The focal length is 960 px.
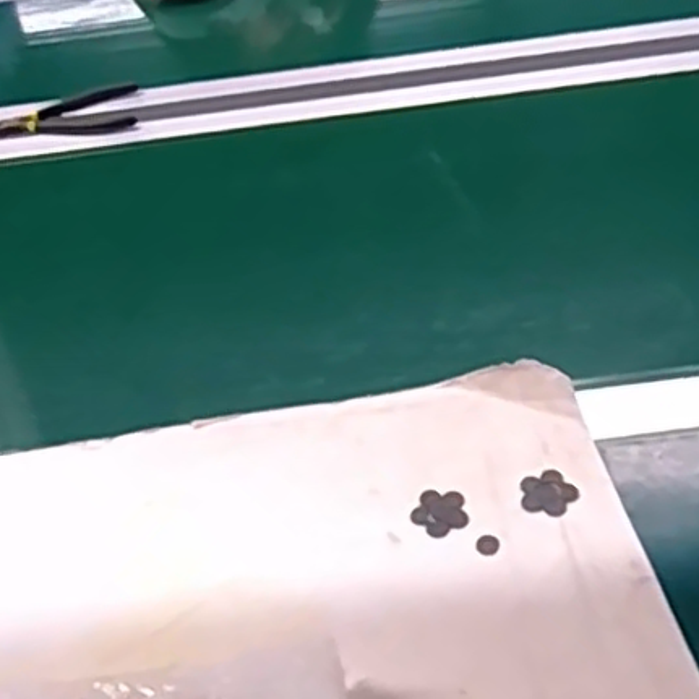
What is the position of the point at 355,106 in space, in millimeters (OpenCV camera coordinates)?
(6, -223, 862)

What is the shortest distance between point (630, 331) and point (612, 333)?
10 mm

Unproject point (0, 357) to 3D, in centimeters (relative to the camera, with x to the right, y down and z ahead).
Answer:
(-36.4, 0.7, 100.6)

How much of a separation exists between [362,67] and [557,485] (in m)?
0.552

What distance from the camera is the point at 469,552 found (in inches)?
17.52

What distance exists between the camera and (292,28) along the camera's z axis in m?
1.484

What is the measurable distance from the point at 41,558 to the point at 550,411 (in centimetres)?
26.2

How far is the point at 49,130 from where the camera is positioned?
89.6 cm

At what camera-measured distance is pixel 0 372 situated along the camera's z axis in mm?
1015

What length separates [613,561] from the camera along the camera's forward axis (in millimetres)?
429

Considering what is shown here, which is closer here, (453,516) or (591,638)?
(591,638)

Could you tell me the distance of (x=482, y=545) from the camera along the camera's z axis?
44.5 cm

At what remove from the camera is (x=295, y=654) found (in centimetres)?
37.1

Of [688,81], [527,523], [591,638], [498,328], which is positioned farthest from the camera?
[688,81]

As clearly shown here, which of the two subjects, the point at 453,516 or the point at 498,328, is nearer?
the point at 453,516

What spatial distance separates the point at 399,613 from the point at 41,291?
64.5 cm

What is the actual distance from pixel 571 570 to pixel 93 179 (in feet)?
2.051

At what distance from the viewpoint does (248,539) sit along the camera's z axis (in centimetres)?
46.4

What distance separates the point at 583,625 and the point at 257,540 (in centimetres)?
15.2

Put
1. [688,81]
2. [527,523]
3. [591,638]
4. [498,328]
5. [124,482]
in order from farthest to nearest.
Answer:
[688,81], [498,328], [124,482], [527,523], [591,638]

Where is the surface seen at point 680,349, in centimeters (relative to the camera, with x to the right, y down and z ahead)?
(18.7, -0.1, 54.5)

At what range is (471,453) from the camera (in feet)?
1.597

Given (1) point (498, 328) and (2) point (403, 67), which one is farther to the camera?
(2) point (403, 67)
